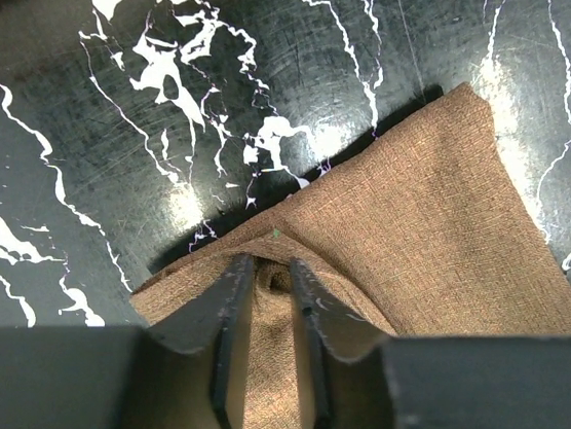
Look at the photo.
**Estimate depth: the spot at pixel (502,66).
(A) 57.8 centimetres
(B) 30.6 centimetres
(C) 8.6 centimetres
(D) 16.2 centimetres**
(D) 16.2 centimetres

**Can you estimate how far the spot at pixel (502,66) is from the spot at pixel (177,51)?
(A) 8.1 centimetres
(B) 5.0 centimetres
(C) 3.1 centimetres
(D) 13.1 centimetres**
(D) 13.1 centimetres

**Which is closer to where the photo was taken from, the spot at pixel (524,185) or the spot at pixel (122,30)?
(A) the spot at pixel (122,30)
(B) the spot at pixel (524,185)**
(A) the spot at pixel (122,30)

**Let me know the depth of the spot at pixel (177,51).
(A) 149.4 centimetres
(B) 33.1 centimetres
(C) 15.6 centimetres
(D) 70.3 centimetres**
(C) 15.6 centimetres

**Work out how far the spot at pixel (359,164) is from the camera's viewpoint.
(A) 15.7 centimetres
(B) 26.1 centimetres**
(A) 15.7 centimetres

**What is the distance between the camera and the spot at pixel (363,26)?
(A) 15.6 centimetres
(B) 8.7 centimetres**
(A) 15.6 centimetres

